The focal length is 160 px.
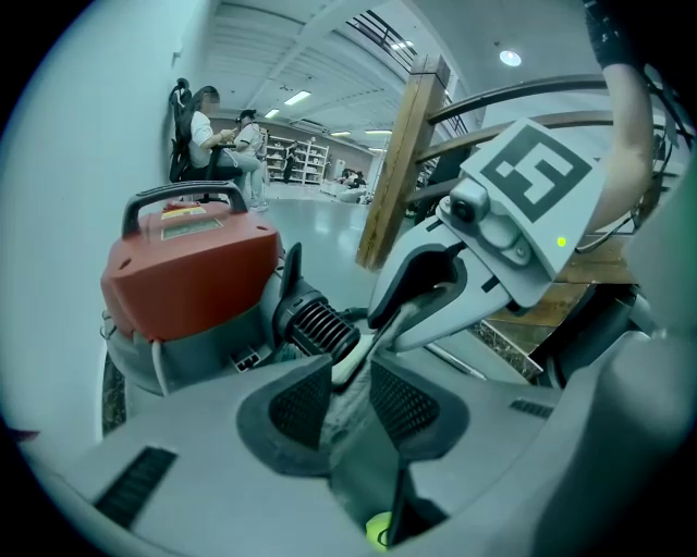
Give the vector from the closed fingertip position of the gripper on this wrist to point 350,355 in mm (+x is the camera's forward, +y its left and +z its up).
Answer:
(17, 6, -10)

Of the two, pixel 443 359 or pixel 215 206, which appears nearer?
pixel 215 206

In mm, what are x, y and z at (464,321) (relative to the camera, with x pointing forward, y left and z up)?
(97, -80, -30)

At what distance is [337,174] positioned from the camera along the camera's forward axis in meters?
5.43

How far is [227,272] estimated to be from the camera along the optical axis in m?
0.11

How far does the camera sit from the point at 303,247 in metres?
1.11

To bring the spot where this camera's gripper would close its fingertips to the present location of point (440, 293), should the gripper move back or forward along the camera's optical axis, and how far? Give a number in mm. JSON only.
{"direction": "forward", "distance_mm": 33}

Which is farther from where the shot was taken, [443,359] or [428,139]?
[428,139]

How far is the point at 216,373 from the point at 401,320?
18.2cm

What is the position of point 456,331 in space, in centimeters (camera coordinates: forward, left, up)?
(10.0, -7.6, -3.7)

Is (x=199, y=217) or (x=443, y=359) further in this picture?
(x=443, y=359)

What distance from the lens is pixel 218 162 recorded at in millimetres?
884

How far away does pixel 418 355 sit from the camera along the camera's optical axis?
567 millimetres

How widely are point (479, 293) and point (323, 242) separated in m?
1.23

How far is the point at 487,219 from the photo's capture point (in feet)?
0.30

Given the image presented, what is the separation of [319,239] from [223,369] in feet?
4.02

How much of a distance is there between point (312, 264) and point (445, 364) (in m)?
0.83

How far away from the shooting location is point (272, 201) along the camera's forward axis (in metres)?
2.02

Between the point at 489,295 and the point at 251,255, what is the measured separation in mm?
183

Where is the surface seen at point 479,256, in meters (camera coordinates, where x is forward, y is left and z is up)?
(0.100, -0.095, 0.016)

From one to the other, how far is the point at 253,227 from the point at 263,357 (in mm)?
134

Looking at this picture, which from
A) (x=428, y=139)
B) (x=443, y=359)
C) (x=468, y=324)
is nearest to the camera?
(x=468, y=324)

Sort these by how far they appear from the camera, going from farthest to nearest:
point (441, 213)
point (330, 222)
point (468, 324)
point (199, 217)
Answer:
point (330, 222) > point (199, 217) > point (441, 213) > point (468, 324)

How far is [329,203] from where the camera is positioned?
2692mm

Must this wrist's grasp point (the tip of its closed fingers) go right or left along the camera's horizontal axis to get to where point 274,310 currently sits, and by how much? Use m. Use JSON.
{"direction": "left", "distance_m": 0.073}

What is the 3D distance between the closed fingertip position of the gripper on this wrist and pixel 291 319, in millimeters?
65

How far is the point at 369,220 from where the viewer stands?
92.1 centimetres
